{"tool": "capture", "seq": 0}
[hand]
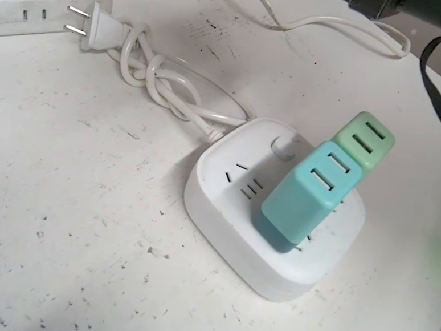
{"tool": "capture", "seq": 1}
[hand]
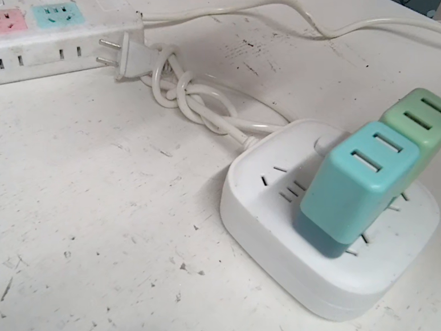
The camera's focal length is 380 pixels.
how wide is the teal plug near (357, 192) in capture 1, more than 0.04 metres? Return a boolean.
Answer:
False
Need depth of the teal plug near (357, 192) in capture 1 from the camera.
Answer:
Roughly 0.150 metres
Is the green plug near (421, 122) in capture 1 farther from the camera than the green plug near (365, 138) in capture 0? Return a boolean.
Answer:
False
